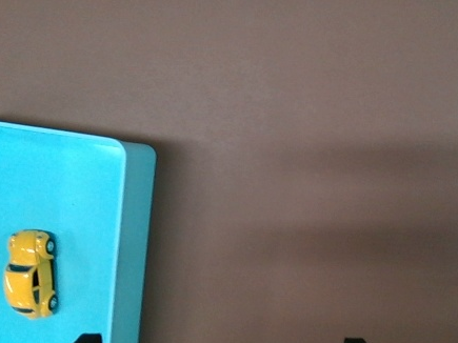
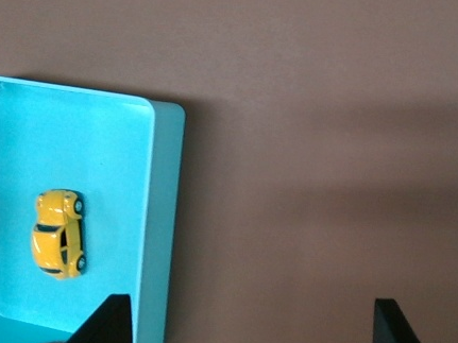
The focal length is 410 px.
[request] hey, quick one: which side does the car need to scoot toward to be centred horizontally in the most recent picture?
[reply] right
